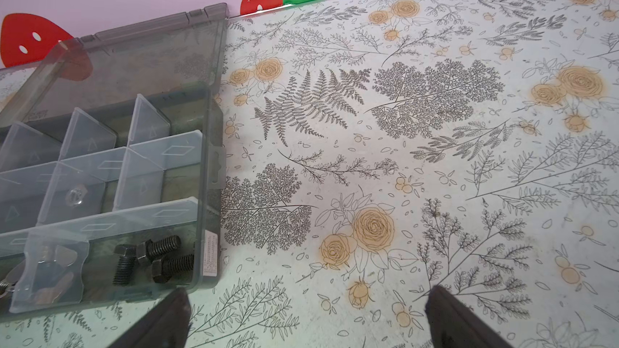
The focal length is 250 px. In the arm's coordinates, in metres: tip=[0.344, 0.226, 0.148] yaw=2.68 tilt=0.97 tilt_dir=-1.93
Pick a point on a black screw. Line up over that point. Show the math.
Black screw: pixel (150, 250)
Where the gripper would land: (330, 302)
Error right in the picture ~ -0.165 m
Error up in the picture ~ 0.042 m
Picture right, in the arm's axes = (cos(yaw), sin(yaw)) = (cos(2.68), sin(2.68)) = (-0.895, 0.445)
Picture up, in the arm's axes = (-sin(yaw), cos(yaw)) = (-0.445, -0.895)
Move = error right * picture right + error up * picture up = -0.165 * (-0.895, 0.445) + 0.042 * (-0.445, -0.895) = (0.129, -0.111) m
Target = tip + move = (0.344, 0.226) + (0.129, -0.111) = (0.473, 0.115) m
Length of the move = sqrt(0.129**2 + (-0.111)**2) = 0.170 m
Lined up to begin with (within 0.02 m)? 0.170 >= 0.02, so no
